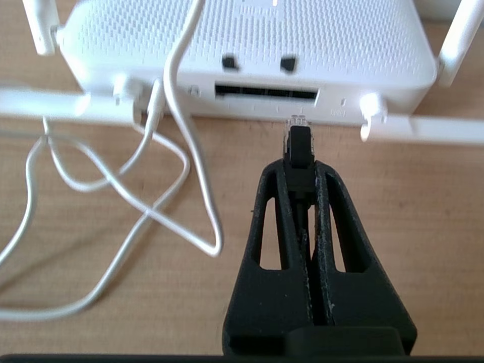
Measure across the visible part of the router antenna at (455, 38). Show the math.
Actual span: about 1.4 cm
Edge pixels: (447, 34), (469, 45)
Apparent span = sqrt((469 - 447)^2 + (45 - 34)^2) = 25 px
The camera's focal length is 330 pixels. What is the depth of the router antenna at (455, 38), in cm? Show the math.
Distance from the camera = focal length * actual span / apparent span = 330 * 1.4 / 25 = 18.5 cm
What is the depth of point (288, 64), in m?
0.17
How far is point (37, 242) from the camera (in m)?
0.15
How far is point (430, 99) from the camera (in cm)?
21.9
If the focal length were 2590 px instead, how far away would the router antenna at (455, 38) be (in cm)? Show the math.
Distance from the camera = focal length * actual span / apparent span = 2590 * 1.4 / 25 = 145.0 cm
